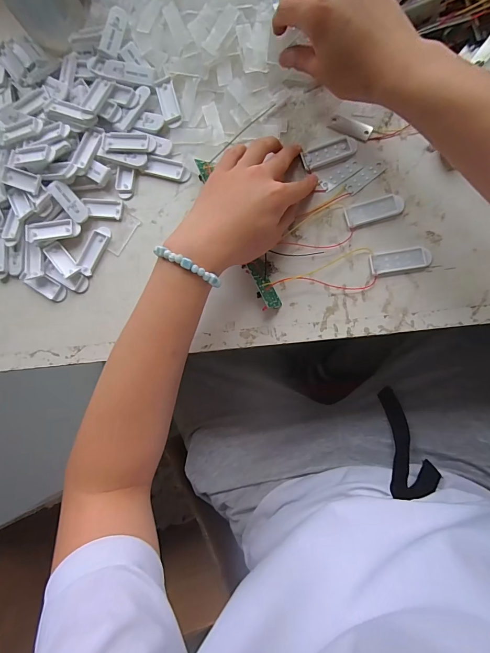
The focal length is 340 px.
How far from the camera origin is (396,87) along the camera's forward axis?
0.864 feet

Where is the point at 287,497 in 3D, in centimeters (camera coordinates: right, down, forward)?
(5.5, 22.3, 44.0)

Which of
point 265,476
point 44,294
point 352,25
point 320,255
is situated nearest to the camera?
point 352,25

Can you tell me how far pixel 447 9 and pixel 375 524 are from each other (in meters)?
0.488

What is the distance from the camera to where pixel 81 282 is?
0.381 m

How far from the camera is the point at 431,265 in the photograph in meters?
0.331

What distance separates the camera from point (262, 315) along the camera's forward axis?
1.148 feet

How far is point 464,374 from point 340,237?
12.50 inches

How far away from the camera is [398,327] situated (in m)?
0.330

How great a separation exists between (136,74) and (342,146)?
24.6 cm

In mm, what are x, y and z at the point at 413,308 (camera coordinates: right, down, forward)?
(165, -18, 330)

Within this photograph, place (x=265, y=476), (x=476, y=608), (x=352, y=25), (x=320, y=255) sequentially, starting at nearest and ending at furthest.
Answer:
(x=476, y=608) < (x=352, y=25) < (x=320, y=255) < (x=265, y=476)

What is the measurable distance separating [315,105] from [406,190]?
0.136 meters

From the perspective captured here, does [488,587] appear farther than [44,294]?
No

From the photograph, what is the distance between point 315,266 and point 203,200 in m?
0.130

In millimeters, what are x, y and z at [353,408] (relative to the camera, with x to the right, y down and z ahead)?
(167, 126, 517)

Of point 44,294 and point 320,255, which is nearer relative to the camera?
point 320,255

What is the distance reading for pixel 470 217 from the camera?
329mm

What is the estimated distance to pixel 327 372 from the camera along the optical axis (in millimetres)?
952

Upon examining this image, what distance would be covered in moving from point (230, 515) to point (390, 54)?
562 millimetres

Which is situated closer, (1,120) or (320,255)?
(320,255)

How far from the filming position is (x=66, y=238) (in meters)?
0.382

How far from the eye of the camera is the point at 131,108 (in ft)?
1.246
